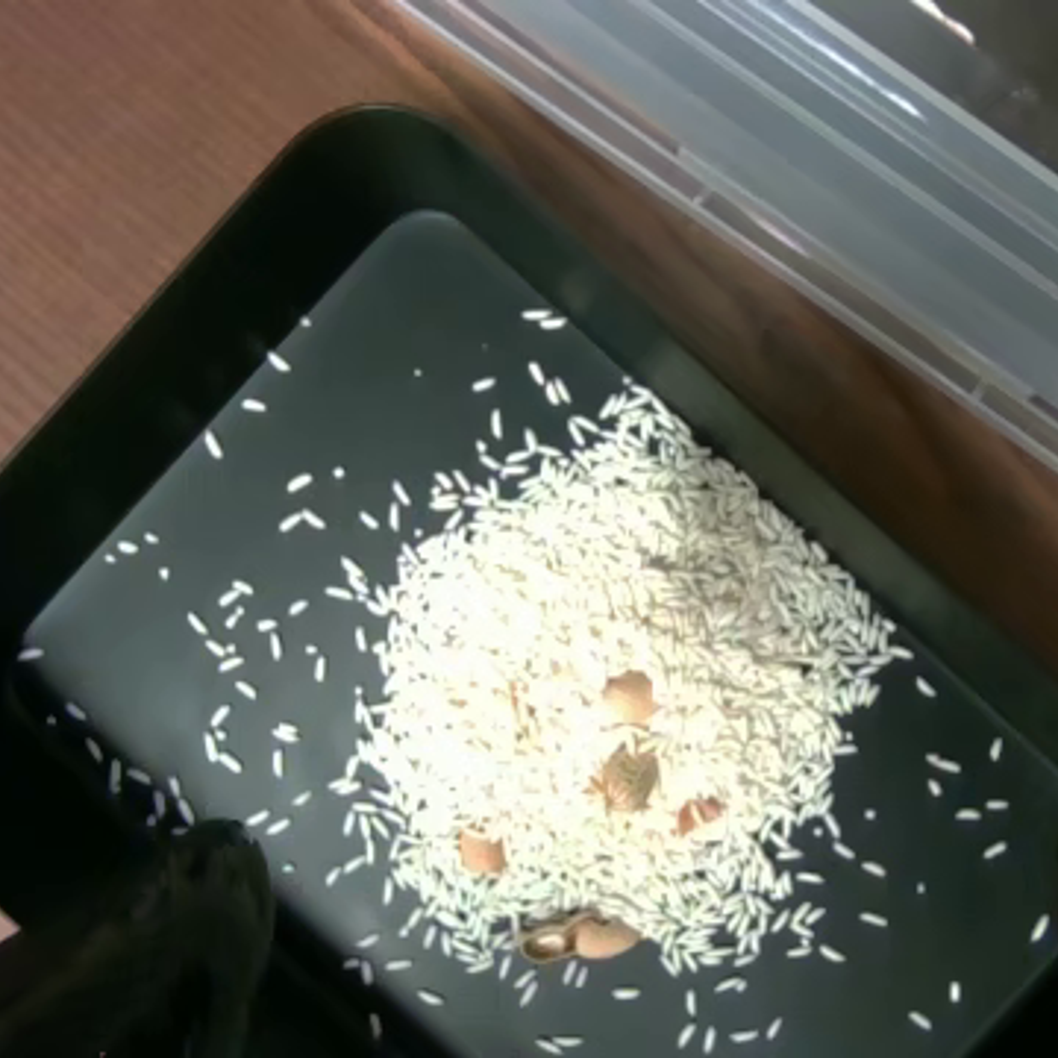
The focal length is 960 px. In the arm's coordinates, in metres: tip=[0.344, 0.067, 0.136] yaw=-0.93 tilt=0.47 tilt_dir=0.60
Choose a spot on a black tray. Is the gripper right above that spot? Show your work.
Black tray: at (383, 239)
Where the gripper would land: (637, 673)
Error right in the image ≈ -0.065 m
Error up in the image ≈ 0.107 m
Image right, in the arm's axes = (cos(yaw), sin(yaw)) = (cos(-0.93), sin(-0.93)) = (0.598, -0.802)
Image up, in the arm's axes = (-sin(yaw), cos(yaw)) = (0.802, 0.598)
Move = error right * image right + error up * image up = -0.065 * (0.598, -0.802) + 0.107 * (0.802, 0.598) = (0.047, 0.116) m
Target = tip + move = (0.344, 0.067) + (0.047, 0.116) = (0.391, 0.183) m
Distance to move = sqrt(0.047^2 + 0.116^2) = 0.125 m
Lined up (within 0.02 m)? 0.125 >= 0.02, so no
